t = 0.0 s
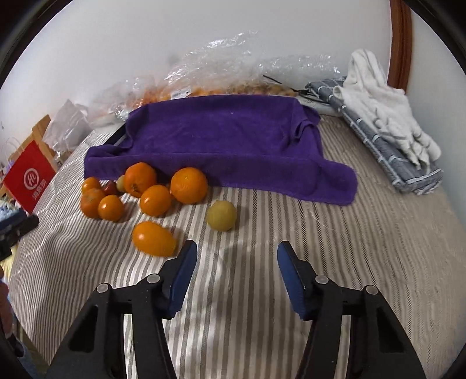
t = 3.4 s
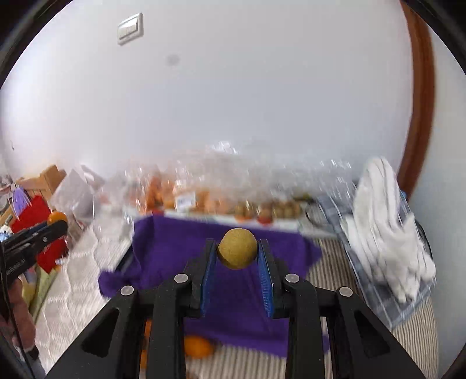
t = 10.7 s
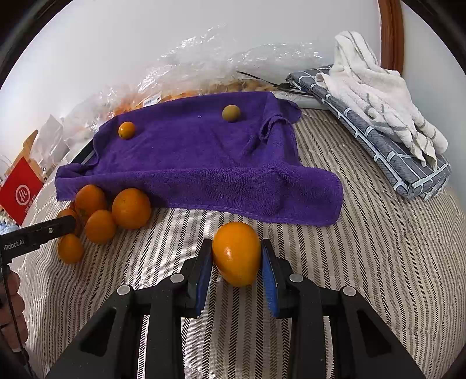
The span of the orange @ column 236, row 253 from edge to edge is 2.8 cm.
